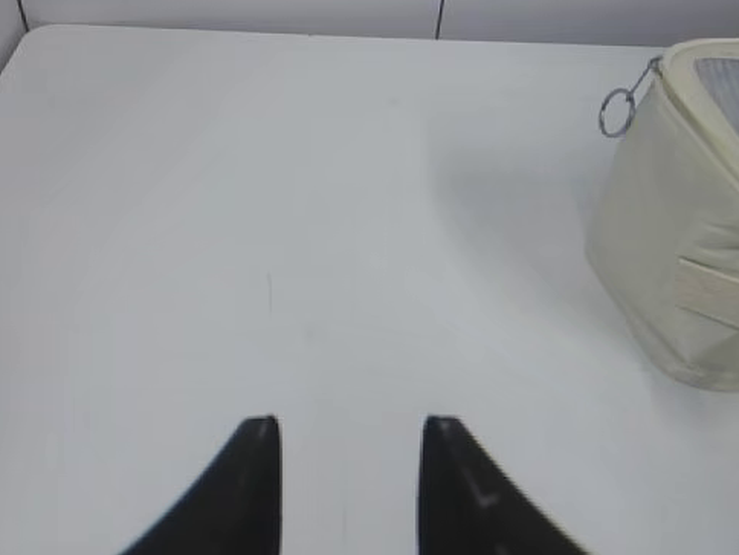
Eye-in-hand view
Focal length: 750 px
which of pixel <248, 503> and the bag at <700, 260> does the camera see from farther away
bag at <700, 260>
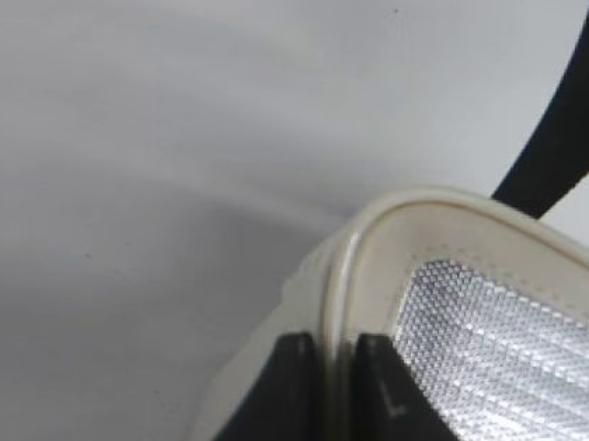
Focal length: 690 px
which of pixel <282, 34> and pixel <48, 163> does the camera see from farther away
pixel <282, 34>
